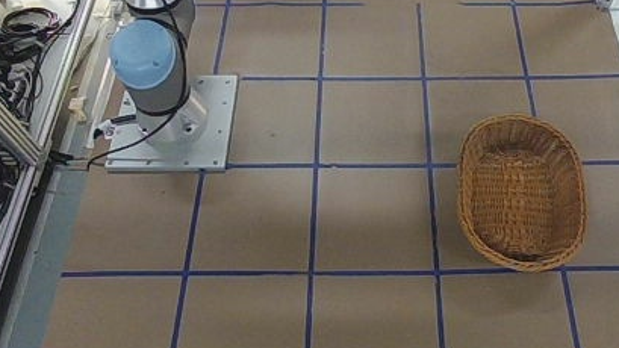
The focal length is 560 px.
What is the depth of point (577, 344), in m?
0.993
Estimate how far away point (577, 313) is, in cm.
102.1
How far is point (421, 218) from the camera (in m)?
1.120
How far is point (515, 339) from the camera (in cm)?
100.0
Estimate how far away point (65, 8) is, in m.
2.329
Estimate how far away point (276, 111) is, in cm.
125.9
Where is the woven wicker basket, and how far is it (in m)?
(522, 192), 1.126 m
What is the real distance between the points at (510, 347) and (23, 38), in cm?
225.3
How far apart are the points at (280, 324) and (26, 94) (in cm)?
167.1
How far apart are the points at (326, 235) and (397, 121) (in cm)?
31.5
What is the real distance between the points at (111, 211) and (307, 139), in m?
0.426
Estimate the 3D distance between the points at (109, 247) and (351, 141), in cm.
53.2
